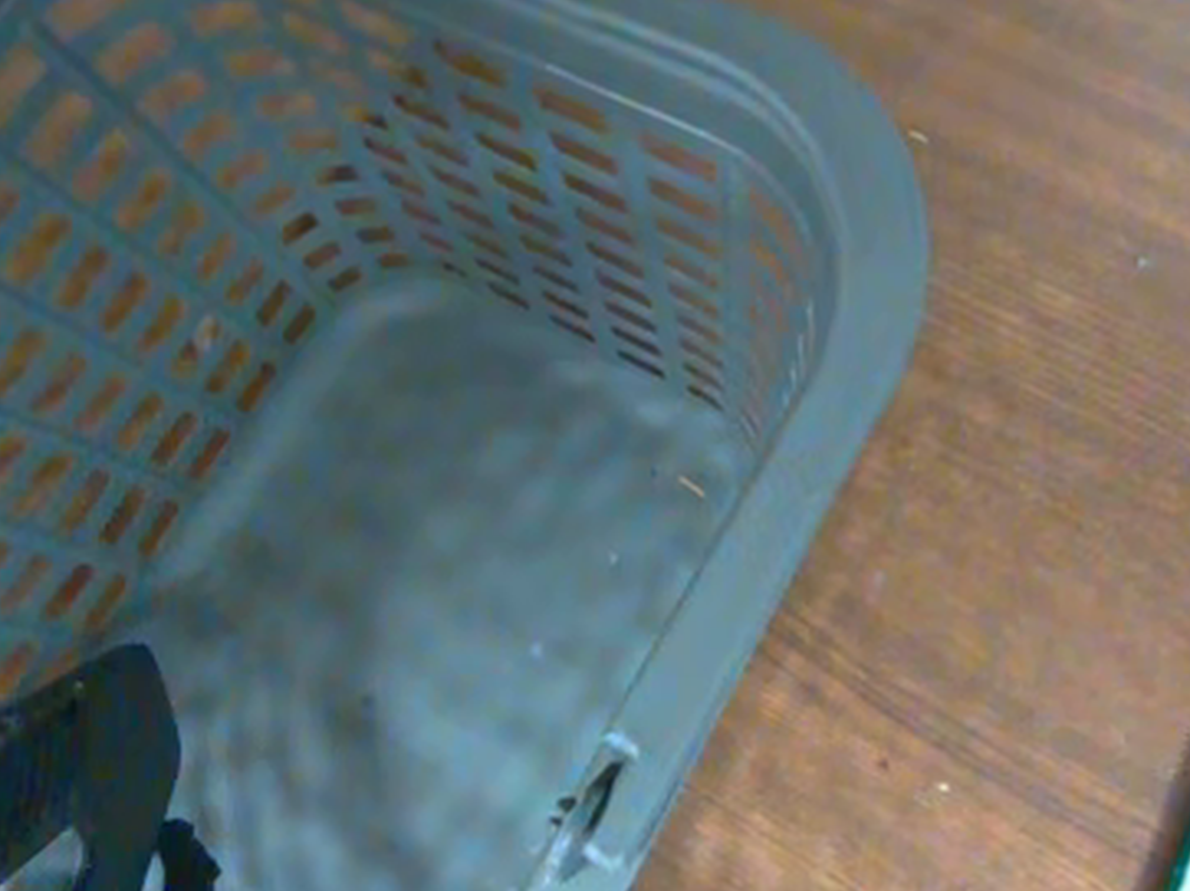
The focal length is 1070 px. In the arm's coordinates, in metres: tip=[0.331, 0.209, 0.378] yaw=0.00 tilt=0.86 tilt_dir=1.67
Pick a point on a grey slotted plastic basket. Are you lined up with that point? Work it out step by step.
Grey slotted plastic basket: at (290, 258)
Spot straight below the gripper: (801, 760)
Offset right in the image ≈ -0.221 m
Offset up in the image ≈ 0.204 m
Image right, in the arm's axes = (cos(yaw), sin(yaw)) = (cos(0.00), sin(0.00)) = (1.000, 0.000)
Image up, in the arm's axes = (-sin(yaw), cos(yaw)) = (0.000, 1.000)
Move = offset right × image right + offset up × image up = -0.221 × (1.000, 0.000) + 0.204 × (0.000, 1.000) = (-0.221, 0.204) m
New position = tip + move = (0.331, 0.209) + (-0.221, 0.204) = (0.110, 0.413) m
Distance to move = √((-0.221)² + 0.204²) = 0.301 m
Lined up (within 0.02 m)? 0.301 ≥ 0.02, so no
